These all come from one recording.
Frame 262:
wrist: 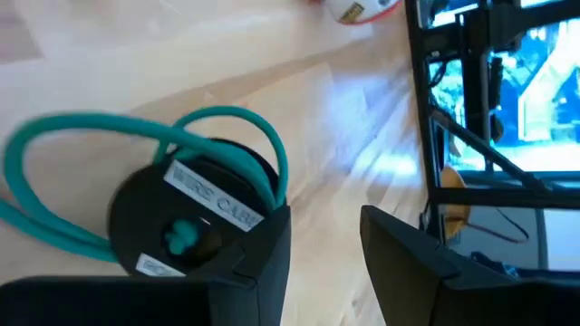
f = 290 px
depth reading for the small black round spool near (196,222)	11.6 centimetres.
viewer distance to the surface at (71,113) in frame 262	12.2 centimetres.
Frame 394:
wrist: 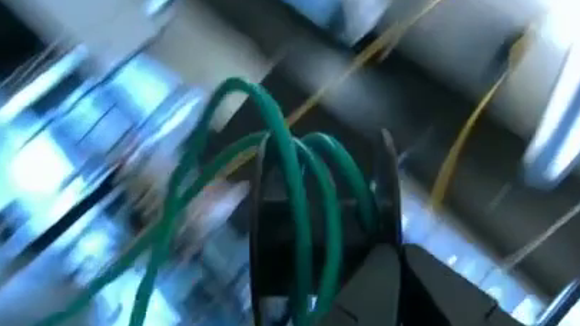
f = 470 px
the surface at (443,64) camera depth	333.2 centimetres.
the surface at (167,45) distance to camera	370.9 centimetres.
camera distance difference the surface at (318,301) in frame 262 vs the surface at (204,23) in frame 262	10.9 centimetres.
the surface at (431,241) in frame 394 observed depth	350.1 centimetres.
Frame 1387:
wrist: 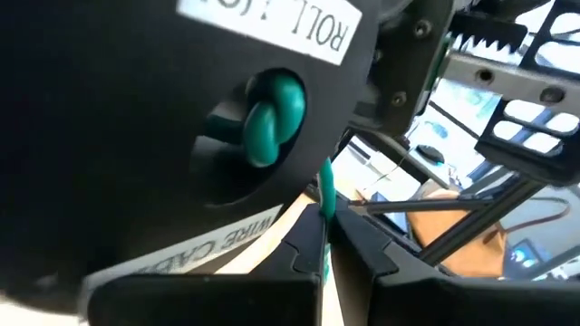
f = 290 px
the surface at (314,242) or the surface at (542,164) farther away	The surface at (542,164).
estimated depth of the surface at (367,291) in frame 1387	5.9 centimetres.
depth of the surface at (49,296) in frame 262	3.6 centimetres.
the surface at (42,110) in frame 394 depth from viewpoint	377.7 centimetres.
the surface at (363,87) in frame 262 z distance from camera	39.1 centimetres.
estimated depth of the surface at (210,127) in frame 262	18.3 centimetres.
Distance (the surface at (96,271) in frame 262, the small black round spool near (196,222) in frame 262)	5.6 centimetres.
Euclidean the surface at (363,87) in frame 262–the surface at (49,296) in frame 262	39.5 centimetres.
